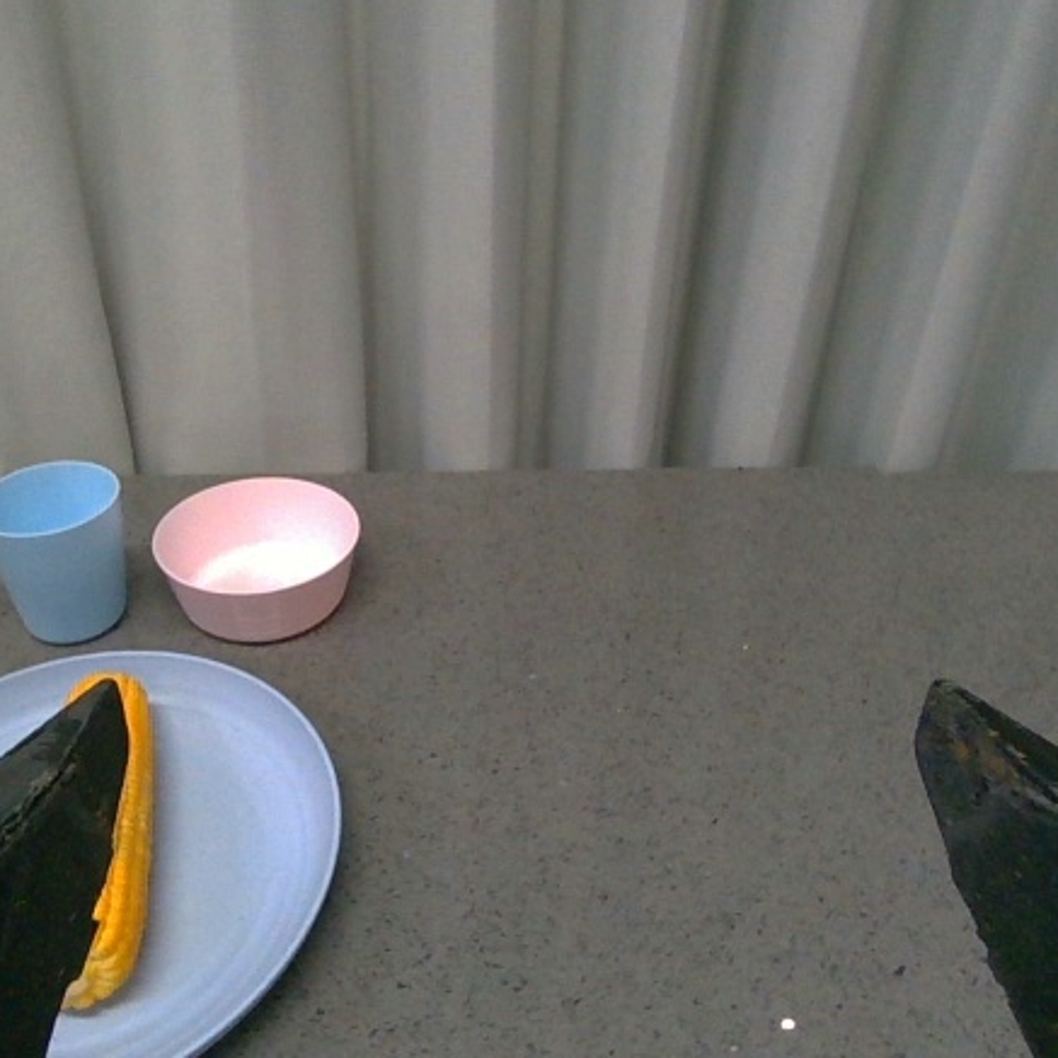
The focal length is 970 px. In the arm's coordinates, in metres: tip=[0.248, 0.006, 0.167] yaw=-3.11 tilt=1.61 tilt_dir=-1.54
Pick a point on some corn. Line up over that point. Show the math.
Corn: pixel (122, 901)
Spot straight below the gripper: below the picture
Error right in the picture ≈ -0.127 m
Error up in the picture ≈ 0.167 m
Picture right, in the arm's axes = (cos(yaw), sin(yaw)) = (cos(-3.11), sin(-3.11)) = (-1.000, -0.032)
Picture up, in the arm's axes = (-sin(yaw), cos(yaw)) = (0.032, -1.000)
Move = error right × picture right + error up × picture up = -0.127 × (-1.000, -0.032) + 0.167 × (0.032, -1.000) = (0.132, -0.163) m
Goal = tip + move = (0.248, 0.006) + (0.132, -0.163) = (0.380, -0.157) m
Length of the move = √(0.132² + (-0.163)²) = 0.210 m
Lined up to begin with (within 0.02 m)? 0.210 ≥ 0.02, so no
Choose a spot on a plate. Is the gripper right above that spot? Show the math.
Plate: pixel (245, 821)
Spot straight below the gripper: below the picture
Error right in the picture ≈ -0.093 m
Error up in the picture ≈ 0.226 m
Picture right, in the arm's axes = (cos(yaw), sin(yaw)) = (cos(-3.11), sin(-3.11)) = (-1.000, -0.032)
Picture up, in the arm's axes = (-sin(yaw), cos(yaw)) = (0.032, -1.000)
Move = error right × picture right + error up × picture up = -0.093 × (-1.000, -0.032) + 0.226 × (0.032, -1.000) = (0.100, -0.223) m
Goal = tip + move = (0.248, 0.006) + (0.100, -0.223) = (0.348, -0.217) m
Length of the move = √(0.100² + (-0.223)²) = 0.244 m
Lined up (within 0.02 m)? 0.244 ≥ 0.02, so no
